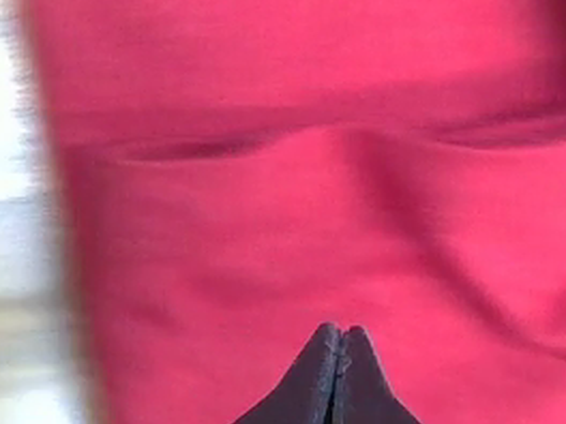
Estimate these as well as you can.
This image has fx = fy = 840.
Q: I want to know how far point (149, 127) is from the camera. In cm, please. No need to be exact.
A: The camera is 20 centimetres from point (149, 127).
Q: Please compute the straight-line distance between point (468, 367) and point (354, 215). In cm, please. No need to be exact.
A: About 6 centimetres.
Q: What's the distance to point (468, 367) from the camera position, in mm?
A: 247 millimetres, roughly.
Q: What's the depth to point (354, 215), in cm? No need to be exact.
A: About 23 centimetres.
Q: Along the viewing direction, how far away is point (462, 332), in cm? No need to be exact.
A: Estimated at 24 centimetres.
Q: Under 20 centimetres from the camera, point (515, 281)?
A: No.
